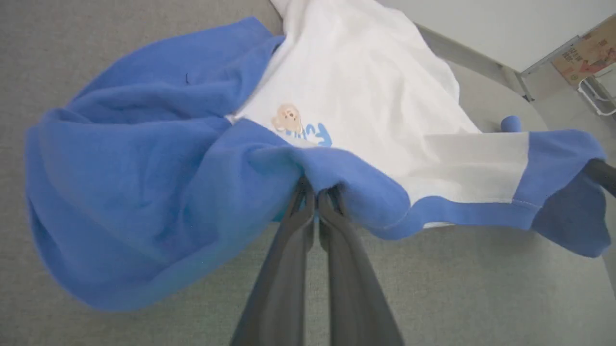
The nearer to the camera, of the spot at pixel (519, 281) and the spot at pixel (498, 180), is the spot at pixel (498, 180).
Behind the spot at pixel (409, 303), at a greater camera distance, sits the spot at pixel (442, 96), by 9cm.
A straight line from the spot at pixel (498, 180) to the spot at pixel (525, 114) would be 34cm long.
